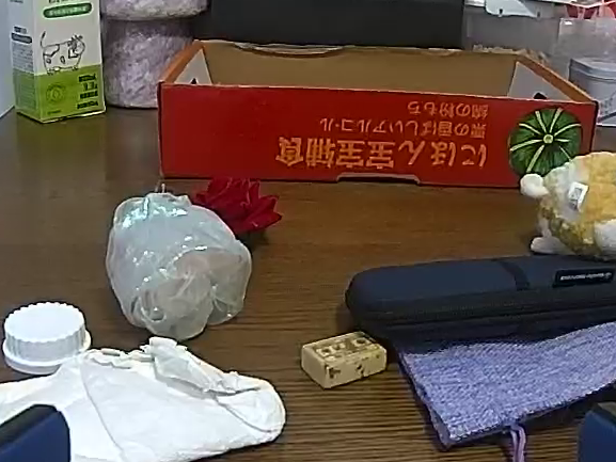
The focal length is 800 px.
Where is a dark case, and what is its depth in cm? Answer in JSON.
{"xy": [527, 296], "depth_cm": 34.9}
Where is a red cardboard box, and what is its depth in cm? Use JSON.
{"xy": [236, 108], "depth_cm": 56.8}
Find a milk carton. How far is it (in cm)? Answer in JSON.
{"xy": [52, 45], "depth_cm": 72.1}
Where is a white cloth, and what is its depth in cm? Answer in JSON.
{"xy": [154, 407], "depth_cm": 29.6}
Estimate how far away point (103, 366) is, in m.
0.32
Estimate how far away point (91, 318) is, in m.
0.39
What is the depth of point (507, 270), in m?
0.36
